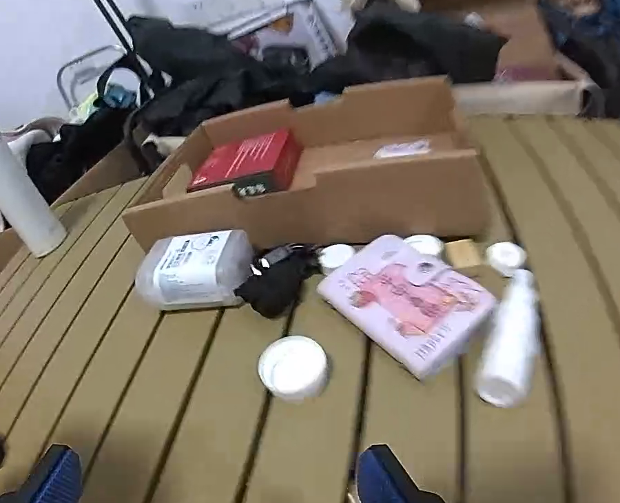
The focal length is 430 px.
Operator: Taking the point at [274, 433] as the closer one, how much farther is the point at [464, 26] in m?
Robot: 0.23 metres
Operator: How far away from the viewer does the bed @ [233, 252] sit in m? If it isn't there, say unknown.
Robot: unknown
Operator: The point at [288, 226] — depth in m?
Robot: 0.33 metres
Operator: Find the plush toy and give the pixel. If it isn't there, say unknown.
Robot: unknown
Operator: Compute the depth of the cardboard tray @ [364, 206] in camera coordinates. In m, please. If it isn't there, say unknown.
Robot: 0.31 metres
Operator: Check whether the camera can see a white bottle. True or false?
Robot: True
